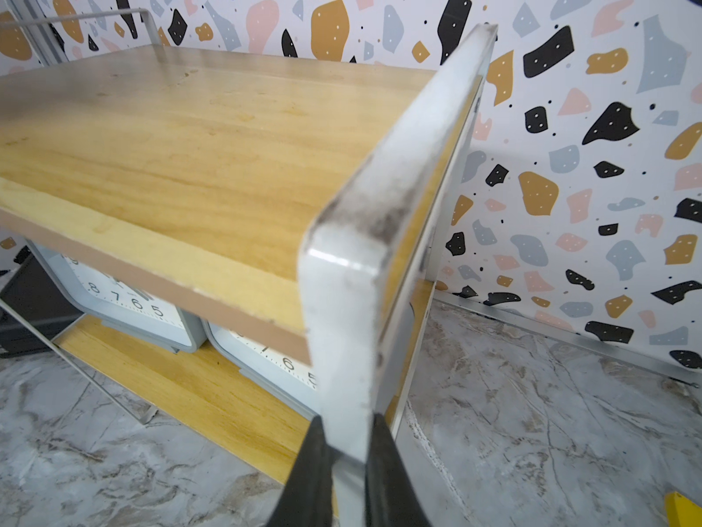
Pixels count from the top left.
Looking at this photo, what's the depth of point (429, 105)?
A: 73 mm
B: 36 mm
A
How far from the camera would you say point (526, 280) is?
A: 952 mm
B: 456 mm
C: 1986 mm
B
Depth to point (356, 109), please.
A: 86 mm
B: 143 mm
B
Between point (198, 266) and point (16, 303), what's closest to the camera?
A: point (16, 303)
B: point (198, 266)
B
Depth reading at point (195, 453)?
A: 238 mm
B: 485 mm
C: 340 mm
C
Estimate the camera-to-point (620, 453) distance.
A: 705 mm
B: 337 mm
B
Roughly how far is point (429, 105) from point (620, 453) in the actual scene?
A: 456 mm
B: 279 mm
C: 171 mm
A
